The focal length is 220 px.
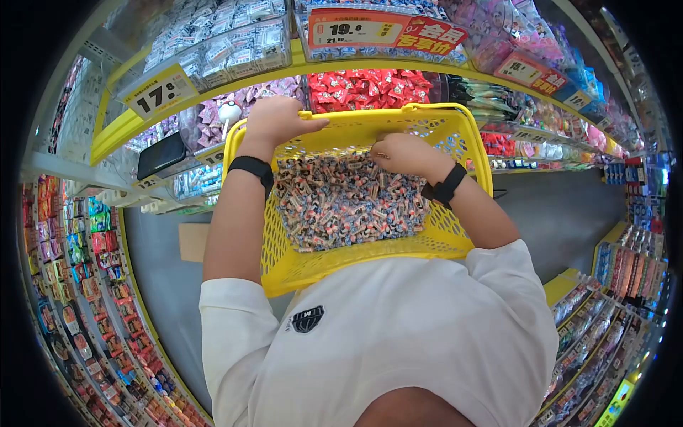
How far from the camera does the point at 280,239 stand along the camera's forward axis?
20.15 inches

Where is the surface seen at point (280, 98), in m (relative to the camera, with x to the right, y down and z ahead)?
(-0.111, -0.198, 0.298)

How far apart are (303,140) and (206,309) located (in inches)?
13.58

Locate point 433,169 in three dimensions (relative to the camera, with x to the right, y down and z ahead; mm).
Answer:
(138, -86, 336)

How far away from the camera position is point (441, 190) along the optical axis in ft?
1.123

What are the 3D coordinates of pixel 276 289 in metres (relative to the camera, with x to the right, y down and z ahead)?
(-0.123, 0.114, 0.339)

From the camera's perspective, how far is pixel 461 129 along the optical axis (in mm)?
383

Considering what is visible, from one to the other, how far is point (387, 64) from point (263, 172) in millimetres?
234

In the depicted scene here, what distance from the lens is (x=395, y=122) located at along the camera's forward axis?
0.379 m

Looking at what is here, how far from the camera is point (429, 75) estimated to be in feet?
1.208

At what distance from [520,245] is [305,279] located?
0.359m

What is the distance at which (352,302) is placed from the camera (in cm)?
22.3

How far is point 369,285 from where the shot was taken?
25.3 cm

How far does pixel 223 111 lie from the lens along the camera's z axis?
32.1 centimetres

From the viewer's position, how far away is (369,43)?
0.622ft
